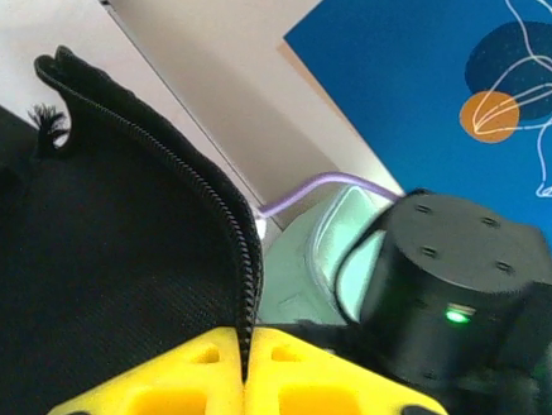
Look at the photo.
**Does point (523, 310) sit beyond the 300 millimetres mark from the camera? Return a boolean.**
false

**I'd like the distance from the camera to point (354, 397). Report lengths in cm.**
Point (354, 397) appears at a camera distance of 7.1 centimetres.

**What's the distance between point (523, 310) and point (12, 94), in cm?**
Taking depth into account, point (523, 310) and point (12, 94) are 42.0 centimetres apart.

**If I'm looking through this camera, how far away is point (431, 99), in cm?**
From the lens, point (431, 99) is about 59.4 centimetres away.

